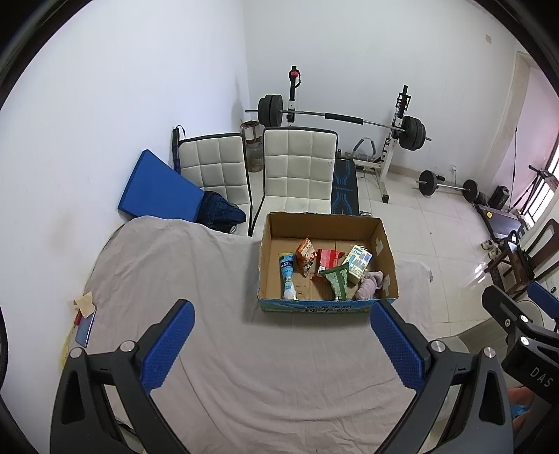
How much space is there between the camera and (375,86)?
155.9 cm

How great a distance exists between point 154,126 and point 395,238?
191.6cm

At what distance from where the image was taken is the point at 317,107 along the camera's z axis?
1.890 m

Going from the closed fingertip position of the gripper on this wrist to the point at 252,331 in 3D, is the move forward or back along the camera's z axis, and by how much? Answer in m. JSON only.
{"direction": "forward", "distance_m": 0.371}

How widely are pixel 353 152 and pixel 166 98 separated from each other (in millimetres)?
1944

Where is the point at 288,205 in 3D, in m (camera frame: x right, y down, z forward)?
(0.045, -0.194, 1.303)

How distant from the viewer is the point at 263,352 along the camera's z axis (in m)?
0.468

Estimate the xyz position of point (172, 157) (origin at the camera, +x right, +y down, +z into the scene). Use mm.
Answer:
(-625, -460, 1045)

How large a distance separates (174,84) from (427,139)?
218.3 cm

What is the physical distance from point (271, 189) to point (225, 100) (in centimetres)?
98.6

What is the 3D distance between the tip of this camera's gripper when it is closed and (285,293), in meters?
0.434

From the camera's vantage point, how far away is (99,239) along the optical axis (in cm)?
62.1

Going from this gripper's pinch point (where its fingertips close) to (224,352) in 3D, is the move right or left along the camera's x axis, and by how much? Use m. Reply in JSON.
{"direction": "left", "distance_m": 0.143}

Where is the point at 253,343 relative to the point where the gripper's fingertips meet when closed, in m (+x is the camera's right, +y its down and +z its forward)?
(-0.071, 0.232, 0.351)

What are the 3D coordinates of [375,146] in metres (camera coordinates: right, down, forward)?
(1.033, -0.999, 2.030)

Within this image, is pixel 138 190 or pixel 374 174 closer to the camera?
pixel 138 190

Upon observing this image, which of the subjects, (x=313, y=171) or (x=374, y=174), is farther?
(x=374, y=174)

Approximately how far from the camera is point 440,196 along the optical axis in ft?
6.743

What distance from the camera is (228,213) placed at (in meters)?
1.102

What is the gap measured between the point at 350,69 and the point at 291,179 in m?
1.435

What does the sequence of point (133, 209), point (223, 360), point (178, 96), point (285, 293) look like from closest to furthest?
1. point (223, 360)
2. point (285, 293)
3. point (133, 209)
4. point (178, 96)

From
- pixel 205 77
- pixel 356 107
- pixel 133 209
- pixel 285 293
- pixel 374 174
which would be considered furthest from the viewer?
pixel 374 174

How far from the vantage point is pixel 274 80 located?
175.2 centimetres

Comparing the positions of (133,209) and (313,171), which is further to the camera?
(313,171)

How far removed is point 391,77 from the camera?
1.432 meters

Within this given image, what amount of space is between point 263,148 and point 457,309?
1853 millimetres

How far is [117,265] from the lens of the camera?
0.587 m
